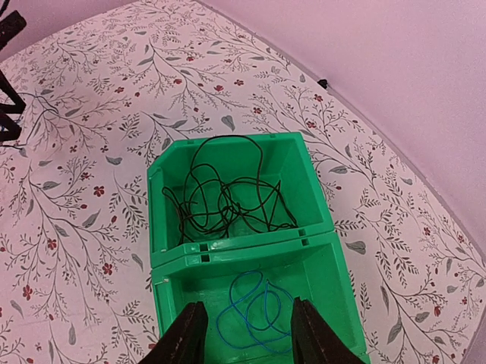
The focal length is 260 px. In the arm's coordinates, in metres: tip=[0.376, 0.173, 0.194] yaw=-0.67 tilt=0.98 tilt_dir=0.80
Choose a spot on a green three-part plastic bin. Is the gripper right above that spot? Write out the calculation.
Green three-part plastic bin: pixel (314, 274)
Going straight down, the gripper lands at: (224, 315)
Offset right in the image ≈ 0.096 m
Offset up in the image ≈ 0.039 m
Image right, in the arm's axes = (cos(yaw), sin(yaw)) = (cos(-0.67), sin(-0.67)) = (0.784, -0.621)
Image up, in the arm's axes = (-sin(yaw), cos(yaw)) = (0.621, 0.784)
Move = offset right × image right + offset up × image up = 0.096 × (0.784, -0.621) + 0.039 × (0.621, 0.784) = (0.099, -0.029) m
New position = tip + move = (0.376, 0.173) + (0.099, -0.029) = (0.475, 0.144) m
Length of the move = √(0.099² + (-0.029)²) = 0.103 m
Lined up (within 0.02 m)? 0.103 ≥ 0.02, so no
